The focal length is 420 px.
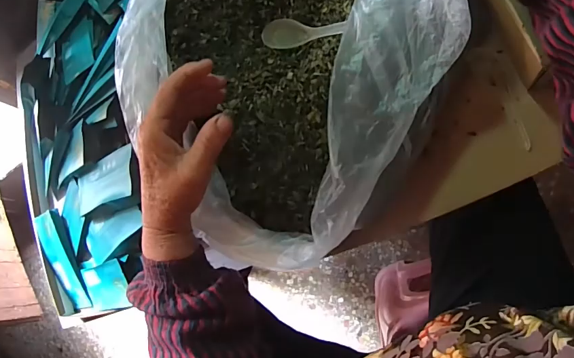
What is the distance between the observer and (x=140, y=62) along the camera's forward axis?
0.39 m

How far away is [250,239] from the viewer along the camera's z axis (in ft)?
1.25

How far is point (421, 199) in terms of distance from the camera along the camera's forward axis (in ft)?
1.27

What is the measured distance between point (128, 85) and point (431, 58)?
0.30 meters

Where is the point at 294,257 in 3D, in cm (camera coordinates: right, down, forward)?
(0.4, 7.0, 36.5)

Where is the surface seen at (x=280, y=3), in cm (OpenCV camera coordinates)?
(-1.3, -19.1, 43.2)

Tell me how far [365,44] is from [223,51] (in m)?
0.18

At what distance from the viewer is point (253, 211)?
390 mm

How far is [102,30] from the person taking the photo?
528mm

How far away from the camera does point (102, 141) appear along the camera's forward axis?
455mm

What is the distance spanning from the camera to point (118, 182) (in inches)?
16.37

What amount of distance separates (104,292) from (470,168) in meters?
0.46

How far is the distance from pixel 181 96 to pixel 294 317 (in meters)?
0.78

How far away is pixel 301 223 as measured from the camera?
0.38 meters

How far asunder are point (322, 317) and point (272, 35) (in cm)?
73.6

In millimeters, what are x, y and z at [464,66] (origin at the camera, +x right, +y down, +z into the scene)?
(182, -115, 391)

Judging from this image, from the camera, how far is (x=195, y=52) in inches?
17.06
